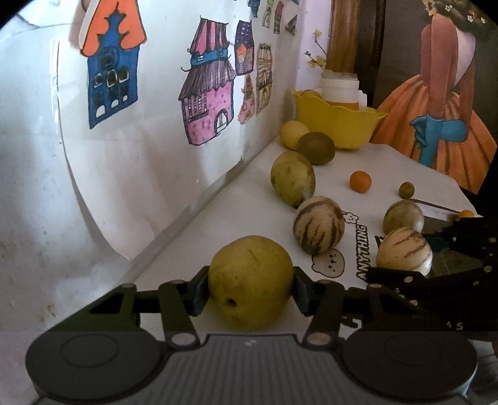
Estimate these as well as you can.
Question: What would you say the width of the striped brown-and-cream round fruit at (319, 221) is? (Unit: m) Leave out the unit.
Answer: 0.046

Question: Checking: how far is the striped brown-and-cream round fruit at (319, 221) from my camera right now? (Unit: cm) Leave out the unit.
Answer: 18.4

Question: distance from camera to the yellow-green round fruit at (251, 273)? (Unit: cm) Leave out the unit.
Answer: 11.2

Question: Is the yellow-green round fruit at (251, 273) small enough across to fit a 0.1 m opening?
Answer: Yep

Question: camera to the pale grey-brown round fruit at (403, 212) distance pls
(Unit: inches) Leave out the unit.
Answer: 8.2

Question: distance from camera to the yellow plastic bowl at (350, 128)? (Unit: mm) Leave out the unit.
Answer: 387

